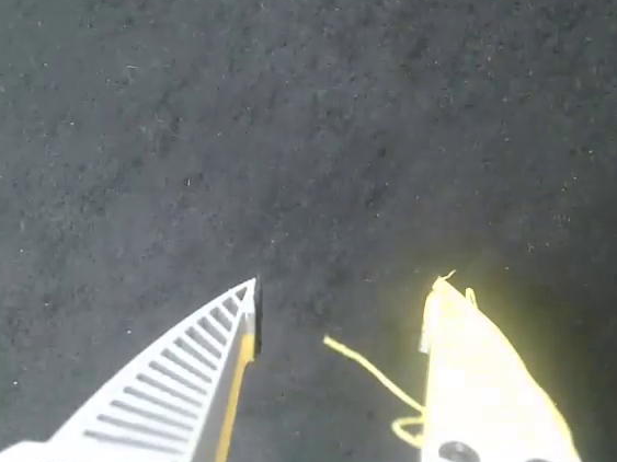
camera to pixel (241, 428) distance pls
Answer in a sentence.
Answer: Pixel (241, 428) sits about 0.218 meters away.
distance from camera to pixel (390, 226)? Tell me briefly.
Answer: About 0.218 meters from the camera.
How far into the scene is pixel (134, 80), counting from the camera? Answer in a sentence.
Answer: I'd estimate 0.239 meters.
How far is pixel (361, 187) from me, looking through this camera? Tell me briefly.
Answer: Close to 0.221 meters.
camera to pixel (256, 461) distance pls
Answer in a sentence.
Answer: Pixel (256, 461) sits about 0.216 meters away.
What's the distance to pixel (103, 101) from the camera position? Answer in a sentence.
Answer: I'd estimate 0.240 meters.
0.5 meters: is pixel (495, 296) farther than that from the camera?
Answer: No
